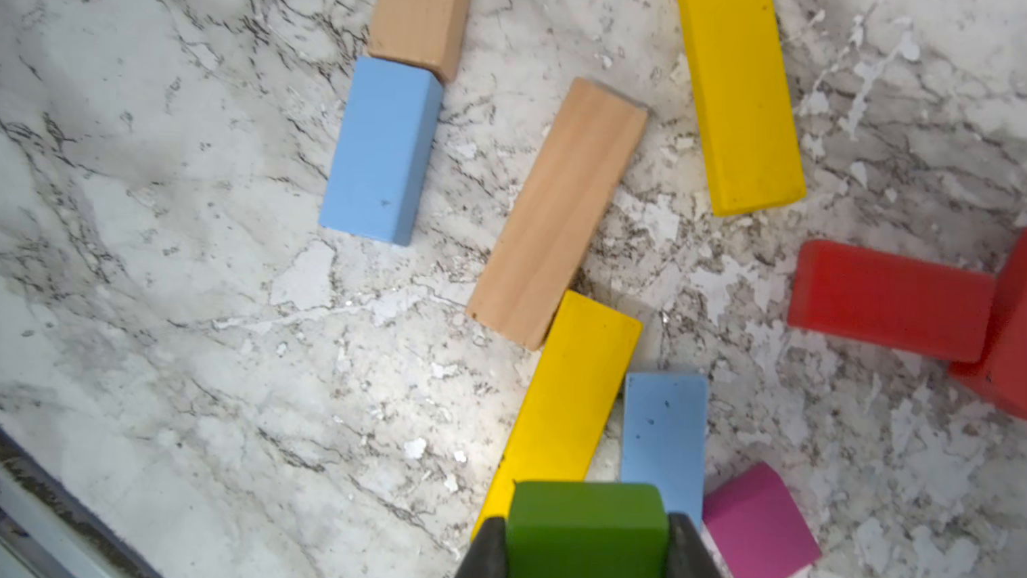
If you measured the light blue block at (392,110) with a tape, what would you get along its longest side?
2.4 inches.
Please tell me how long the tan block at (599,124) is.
3.5 inches.
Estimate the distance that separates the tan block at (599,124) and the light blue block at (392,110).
3.0 inches.
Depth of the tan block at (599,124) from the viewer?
6.4 inches.
